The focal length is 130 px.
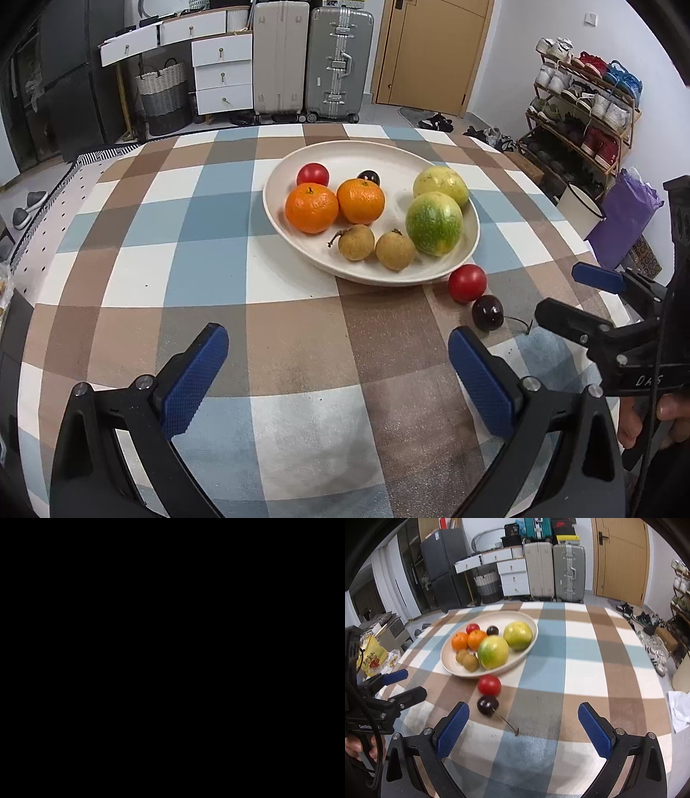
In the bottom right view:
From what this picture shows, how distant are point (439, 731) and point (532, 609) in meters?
0.36

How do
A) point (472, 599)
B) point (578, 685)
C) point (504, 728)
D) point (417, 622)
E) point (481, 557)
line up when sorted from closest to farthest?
point (504, 728) → point (578, 685) → point (481, 557) → point (472, 599) → point (417, 622)

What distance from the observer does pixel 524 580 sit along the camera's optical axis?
1.36m

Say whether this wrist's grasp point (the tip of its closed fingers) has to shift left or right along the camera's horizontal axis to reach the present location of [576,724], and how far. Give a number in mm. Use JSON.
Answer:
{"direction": "right", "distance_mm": 62}

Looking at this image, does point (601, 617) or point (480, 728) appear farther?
point (601, 617)

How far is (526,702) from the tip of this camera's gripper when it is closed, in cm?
4.1

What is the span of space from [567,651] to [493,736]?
17.7 cm

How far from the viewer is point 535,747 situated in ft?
0.42

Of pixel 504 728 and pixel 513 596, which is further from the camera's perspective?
pixel 513 596

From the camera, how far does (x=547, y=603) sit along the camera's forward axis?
373 mm

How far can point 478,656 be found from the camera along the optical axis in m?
0.19

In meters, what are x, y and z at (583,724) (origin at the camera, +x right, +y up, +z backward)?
(0.050, -0.049, -0.097)

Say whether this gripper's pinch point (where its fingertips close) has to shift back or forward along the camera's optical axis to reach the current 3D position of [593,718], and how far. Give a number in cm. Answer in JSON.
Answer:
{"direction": "back", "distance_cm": 4.9}

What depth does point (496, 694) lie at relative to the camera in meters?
0.17

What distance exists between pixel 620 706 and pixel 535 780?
14.3cm

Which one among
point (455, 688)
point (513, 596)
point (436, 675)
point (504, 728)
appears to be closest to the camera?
point (504, 728)

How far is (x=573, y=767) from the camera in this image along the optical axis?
0.10 m

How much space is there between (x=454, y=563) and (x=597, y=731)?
7.346 ft

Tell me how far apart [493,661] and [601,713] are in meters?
0.16

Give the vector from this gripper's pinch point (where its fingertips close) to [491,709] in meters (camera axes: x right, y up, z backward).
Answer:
(-0.040, -0.015, -0.022)

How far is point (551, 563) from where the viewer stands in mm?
1114

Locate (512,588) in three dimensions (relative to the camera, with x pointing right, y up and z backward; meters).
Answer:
(-0.145, 1.009, -1.488)

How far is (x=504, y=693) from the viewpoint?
0.598ft

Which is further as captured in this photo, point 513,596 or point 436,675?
point 513,596

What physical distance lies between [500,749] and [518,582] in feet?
5.62

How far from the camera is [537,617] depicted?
0.32 meters

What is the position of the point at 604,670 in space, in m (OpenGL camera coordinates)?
(0.130, -0.005, -0.185)
